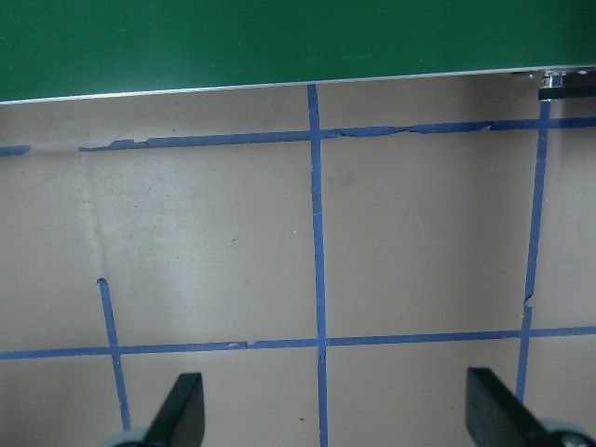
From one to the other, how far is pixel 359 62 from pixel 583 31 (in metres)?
0.189

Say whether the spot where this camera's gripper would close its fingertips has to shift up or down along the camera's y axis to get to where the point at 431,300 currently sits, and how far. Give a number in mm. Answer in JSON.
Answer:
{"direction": "down", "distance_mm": 30}

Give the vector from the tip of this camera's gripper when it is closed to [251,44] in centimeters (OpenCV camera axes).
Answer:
(-5.2, -20.8, 20.4)

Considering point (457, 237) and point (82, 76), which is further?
point (457, 237)

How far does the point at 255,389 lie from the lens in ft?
1.723

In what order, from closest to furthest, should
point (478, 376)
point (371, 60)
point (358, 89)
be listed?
point (478, 376)
point (371, 60)
point (358, 89)

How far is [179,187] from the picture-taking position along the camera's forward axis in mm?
466

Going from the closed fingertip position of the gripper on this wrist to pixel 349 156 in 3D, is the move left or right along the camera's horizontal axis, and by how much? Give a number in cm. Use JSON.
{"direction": "right", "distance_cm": 4.1}

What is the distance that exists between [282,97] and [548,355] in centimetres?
42.9

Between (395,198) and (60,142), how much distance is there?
1.178 ft

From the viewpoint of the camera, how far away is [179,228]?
0.477 meters

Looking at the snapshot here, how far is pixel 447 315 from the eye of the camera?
0.500 metres

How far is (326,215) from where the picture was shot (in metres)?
0.472

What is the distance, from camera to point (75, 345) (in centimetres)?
51.2

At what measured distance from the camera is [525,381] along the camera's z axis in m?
0.521

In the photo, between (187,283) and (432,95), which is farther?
(187,283)

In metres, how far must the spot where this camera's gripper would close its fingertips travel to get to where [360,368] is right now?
0.380

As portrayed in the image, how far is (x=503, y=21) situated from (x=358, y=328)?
340 millimetres

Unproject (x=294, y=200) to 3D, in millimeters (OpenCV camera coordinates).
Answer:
(-6, -25, 468)

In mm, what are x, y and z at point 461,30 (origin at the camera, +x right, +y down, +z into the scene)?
(134, -161, 359)

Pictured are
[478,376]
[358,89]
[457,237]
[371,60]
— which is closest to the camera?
[478,376]

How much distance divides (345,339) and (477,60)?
0.324 m

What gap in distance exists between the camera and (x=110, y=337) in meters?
0.509

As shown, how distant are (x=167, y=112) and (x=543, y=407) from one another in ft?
1.837

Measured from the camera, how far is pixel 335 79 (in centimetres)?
36.8

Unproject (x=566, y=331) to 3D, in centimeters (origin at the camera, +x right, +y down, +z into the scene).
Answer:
(31.2, 12.7, 50.5)

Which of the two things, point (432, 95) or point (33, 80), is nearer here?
point (33, 80)
